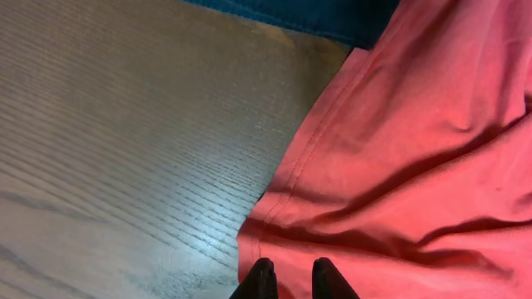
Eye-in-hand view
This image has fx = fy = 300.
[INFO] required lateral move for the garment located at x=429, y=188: right
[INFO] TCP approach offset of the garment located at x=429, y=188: 138 mm
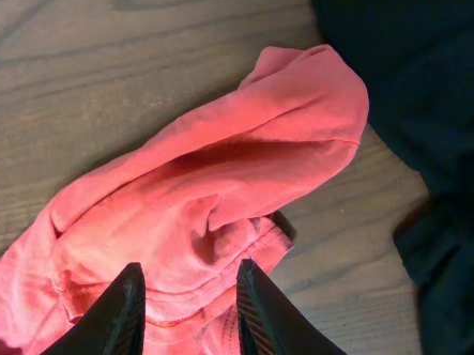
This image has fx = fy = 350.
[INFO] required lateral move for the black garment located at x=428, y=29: right
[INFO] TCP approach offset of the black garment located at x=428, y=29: 173 mm
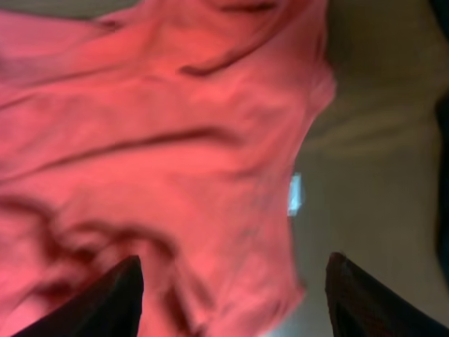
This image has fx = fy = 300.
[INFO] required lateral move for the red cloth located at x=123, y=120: left
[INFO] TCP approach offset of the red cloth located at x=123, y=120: 210 mm
